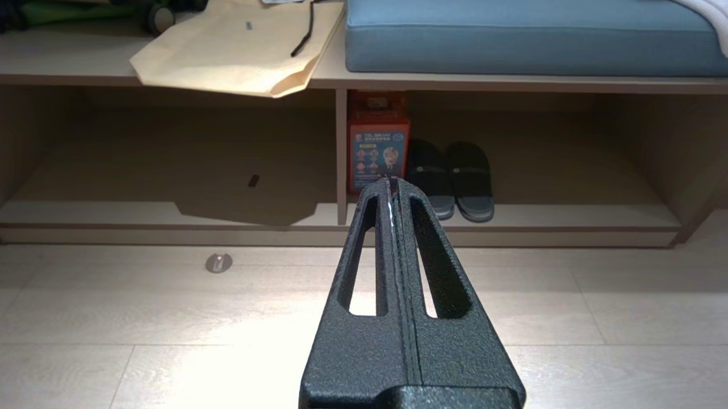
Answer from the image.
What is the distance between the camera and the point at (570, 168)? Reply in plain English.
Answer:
Roughly 110.1 cm from the viewpoint.
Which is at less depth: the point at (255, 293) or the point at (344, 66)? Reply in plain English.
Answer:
The point at (344, 66), by the look of it.
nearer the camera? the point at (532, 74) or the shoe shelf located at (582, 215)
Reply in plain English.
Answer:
The point at (532, 74) is closer.
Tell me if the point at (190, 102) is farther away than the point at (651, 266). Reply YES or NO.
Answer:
YES
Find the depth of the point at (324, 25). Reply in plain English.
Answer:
Somewhere near 84.3 cm.
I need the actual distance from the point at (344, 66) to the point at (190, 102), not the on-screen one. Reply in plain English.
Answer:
Estimated: 72.8 cm.
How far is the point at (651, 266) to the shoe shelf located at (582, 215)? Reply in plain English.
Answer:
I get 19.6 cm.
